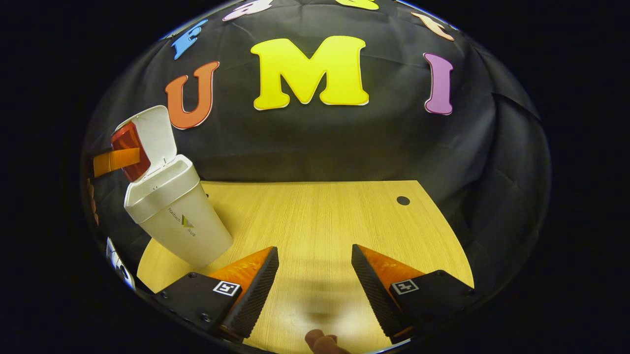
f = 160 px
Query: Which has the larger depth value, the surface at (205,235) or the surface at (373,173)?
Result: the surface at (373,173)
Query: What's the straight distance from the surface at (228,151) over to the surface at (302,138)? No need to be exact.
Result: 30 cm
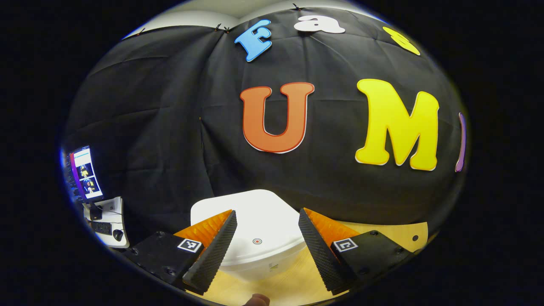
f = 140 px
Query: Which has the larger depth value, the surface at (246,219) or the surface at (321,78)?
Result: the surface at (321,78)
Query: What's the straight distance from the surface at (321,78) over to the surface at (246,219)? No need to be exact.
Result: 49 cm
